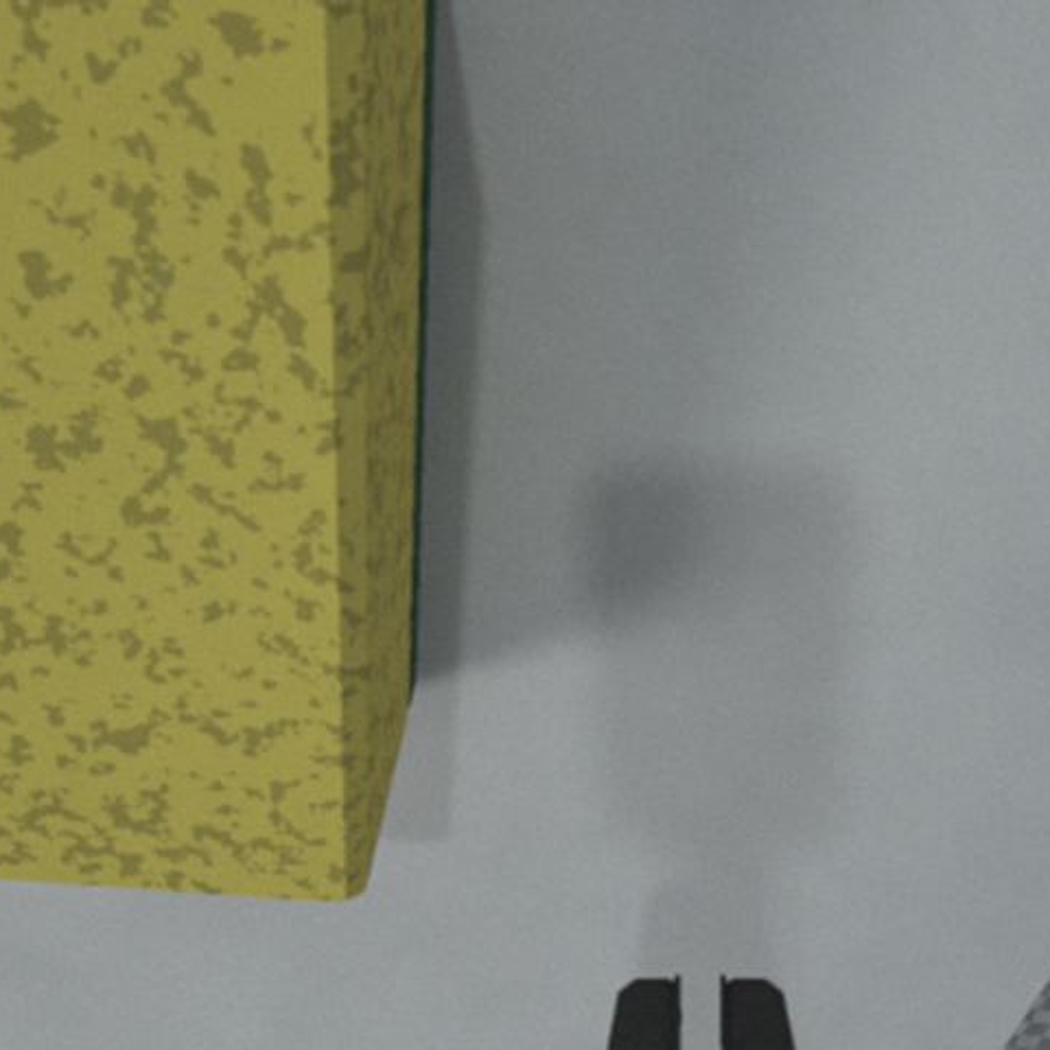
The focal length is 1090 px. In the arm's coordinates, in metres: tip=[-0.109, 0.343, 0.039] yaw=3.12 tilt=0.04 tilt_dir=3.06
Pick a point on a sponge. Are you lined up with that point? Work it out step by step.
Sponge: pixel (197, 436)
Where the gripper would land: (685, 711)
Gap right in the image ~ -0.039 m
Gap up in the image ~ 0.068 m
Image right, in the arm's axes = (cos(yaw), sin(yaw)) = (cos(3.12), sin(3.12)) = (-1.000, 0.022)
Image up, in the arm's axes = (-sin(yaw), cos(yaw)) = (-0.022, -1.000)
Move = gap right * image right + gap up * image up = -0.039 * (-1.000, 0.022) + 0.068 * (-0.022, -1.000) = (0.038, -0.069) m
New position = tip + move = (-0.109, 0.343) + (0.038, -0.069) = (-0.071, 0.274) m
Distance to move = sqrt(0.038**2 + (-0.069)**2) = 0.079 m
Lined up (within 0.02 m)? 0.079 >= 0.02, so no
